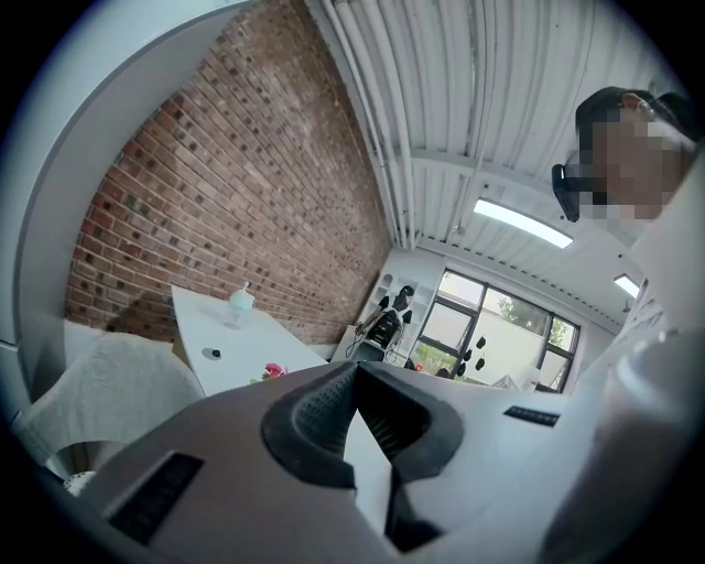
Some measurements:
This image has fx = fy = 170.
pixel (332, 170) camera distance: 4.1 feet
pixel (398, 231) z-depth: 9.3 feet
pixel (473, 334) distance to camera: 8.9 feet
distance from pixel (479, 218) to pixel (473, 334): 6.9 feet
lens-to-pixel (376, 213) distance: 7.2 feet
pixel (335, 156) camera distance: 3.9 feet
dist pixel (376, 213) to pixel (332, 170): 3.5 feet
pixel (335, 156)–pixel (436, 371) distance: 11.8 feet
